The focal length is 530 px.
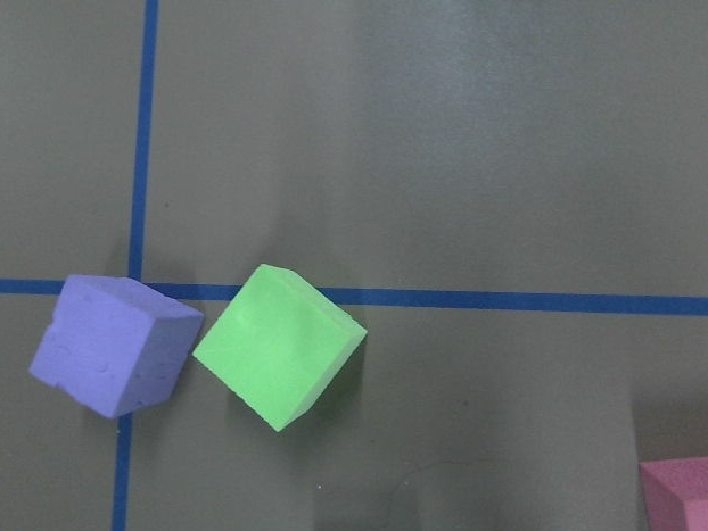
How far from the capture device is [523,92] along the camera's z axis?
0.309 m

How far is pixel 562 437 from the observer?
0.291 meters

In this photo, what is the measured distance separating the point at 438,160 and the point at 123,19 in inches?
9.60

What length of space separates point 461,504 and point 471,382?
0.225 feet

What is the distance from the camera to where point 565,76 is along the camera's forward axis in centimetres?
30.5

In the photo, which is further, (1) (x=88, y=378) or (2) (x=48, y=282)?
(2) (x=48, y=282)

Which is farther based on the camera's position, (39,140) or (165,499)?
(39,140)

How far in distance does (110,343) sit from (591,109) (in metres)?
0.299

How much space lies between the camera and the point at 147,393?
308 mm

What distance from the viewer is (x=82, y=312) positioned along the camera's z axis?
0.945ft

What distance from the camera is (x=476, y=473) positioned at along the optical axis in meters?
0.299

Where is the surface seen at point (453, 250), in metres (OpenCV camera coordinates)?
(0.059, -0.009, 0.310)

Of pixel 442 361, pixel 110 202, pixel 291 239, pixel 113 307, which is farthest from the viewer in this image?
pixel 110 202

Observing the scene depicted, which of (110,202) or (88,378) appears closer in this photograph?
(88,378)

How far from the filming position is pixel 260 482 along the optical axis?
0.322m

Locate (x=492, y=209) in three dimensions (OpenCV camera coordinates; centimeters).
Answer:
(8.1, -3.3, 30.8)

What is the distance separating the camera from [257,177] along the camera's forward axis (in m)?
0.337

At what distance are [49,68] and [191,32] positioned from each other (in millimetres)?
112

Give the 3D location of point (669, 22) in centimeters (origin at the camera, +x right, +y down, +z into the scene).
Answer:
(17.9, -13.8, 29.6)

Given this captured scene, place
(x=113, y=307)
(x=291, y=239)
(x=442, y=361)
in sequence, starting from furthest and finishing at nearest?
1. (x=291, y=239)
2. (x=442, y=361)
3. (x=113, y=307)

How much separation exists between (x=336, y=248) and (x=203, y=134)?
4.70 inches

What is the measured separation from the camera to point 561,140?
0.303m

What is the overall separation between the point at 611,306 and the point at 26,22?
44.1 cm
